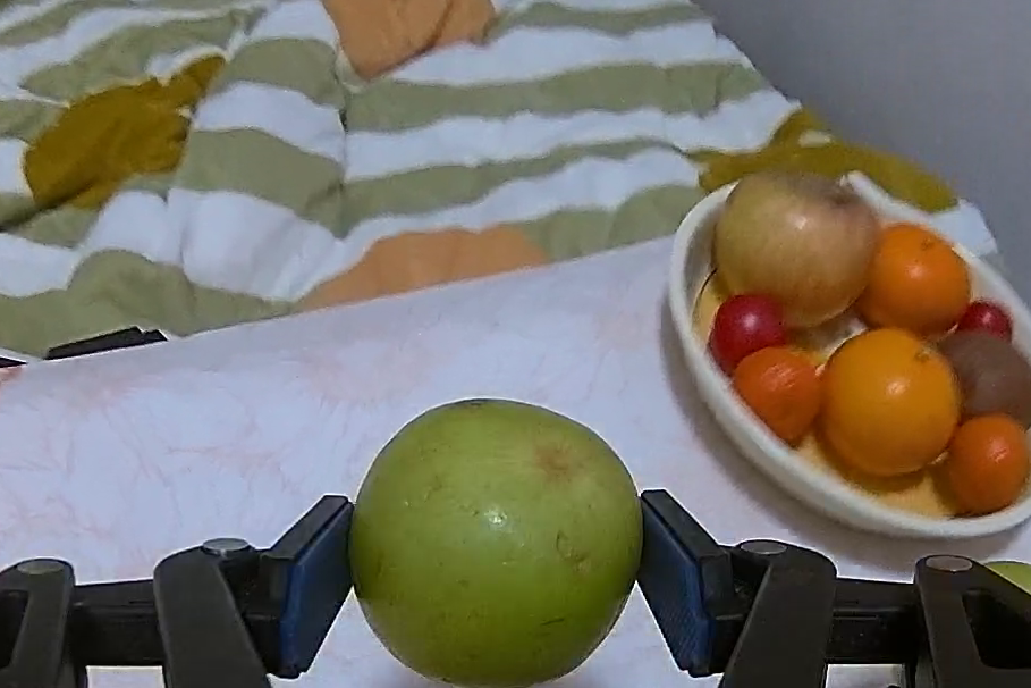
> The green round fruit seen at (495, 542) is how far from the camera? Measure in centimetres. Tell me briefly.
Somewhere near 12.2cm.
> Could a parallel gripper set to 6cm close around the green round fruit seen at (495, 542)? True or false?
True.
